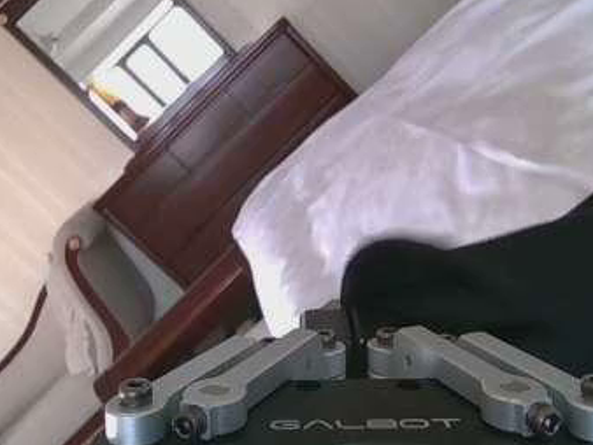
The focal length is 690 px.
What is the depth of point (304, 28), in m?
3.403
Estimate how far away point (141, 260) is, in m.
3.187
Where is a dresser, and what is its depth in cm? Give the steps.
Location: (195, 165)
Opposite edges: (142, 251), (318, 56)
Apparent span = √((318 - 142)² + (251 - 56)²) = 263 px
Real span ≈ 112.5 cm
Depth = focal length × real span / apparent span = 690 × 112.5 / 263 = 295.2 cm
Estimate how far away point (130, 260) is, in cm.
312.1
